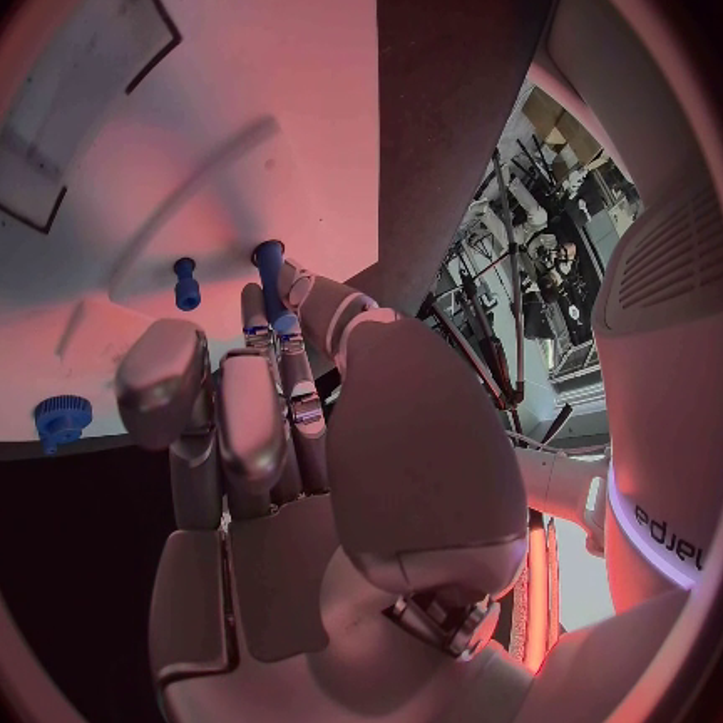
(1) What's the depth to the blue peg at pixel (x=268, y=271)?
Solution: 11.4 centimetres
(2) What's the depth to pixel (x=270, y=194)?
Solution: 9.6 centimetres
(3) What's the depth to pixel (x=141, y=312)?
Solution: 9.3 centimetres
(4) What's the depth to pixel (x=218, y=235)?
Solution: 9.2 centimetres
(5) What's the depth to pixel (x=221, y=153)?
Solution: 6.4 centimetres
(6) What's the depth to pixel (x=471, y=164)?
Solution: 16.4 centimetres
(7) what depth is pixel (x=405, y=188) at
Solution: 15.5 centimetres
